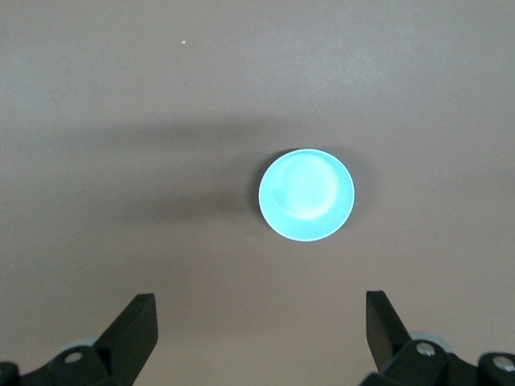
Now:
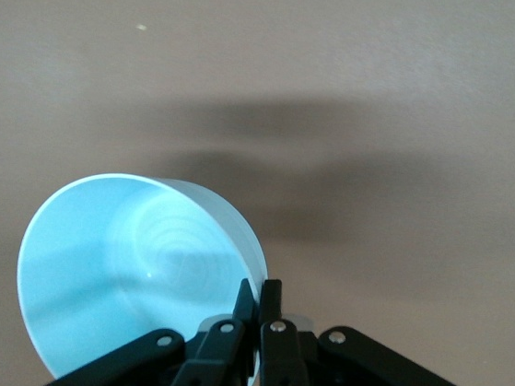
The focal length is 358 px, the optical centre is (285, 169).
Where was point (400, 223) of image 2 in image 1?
[350, 152]
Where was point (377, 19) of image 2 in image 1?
[329, 34]
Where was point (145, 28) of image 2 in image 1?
[187, 40]
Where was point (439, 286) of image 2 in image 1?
[375, 188]
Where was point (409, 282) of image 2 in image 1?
[357, 188]
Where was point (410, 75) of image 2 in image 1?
[349, 65]
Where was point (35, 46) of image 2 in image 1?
[106, 53]
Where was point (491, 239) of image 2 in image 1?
[400, 156]
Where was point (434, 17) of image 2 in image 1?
[360, 33]
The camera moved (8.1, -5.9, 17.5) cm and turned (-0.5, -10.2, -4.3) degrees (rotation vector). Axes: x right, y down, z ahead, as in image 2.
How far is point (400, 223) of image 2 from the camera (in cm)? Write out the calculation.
Match in image 1: (350, 152)
Lens distortion: small
Without the rotation = (350, 152) rotated by (0.5, 10.2, 4.3) degrees = (420, 156)
Shift in y = 156 - 223 = -67 px
Pixels from centre = 156 - 169 = -13 px
Depth = (focal length * move down - pixels from centre * move ahead) / shift = (358 * (-5.9) - (-13) * 17.5) / (-67) = (-2112.2 - (-227.5)) / (-67) = -1884.7 / (-67) = 28.1 cm
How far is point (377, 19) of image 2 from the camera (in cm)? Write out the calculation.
Match in image 1: (329, 34)
Lens distortion: small
Without the rotation = (329, 34) rotated by (0.5, 10.2, 4.3) degrees = (407, 31)
Shift in x = 407 - 377 = 30 px
Pixels from centre = 407 - 285 = 122 px
Depth = (focal length * move right - pixels from centre * move ahead) / shift = (358 * 8.1 - 122 * 17.5) / 30 = (2899.8 - 2135) / 30 = 764.8 / 30 = 25.5 cm
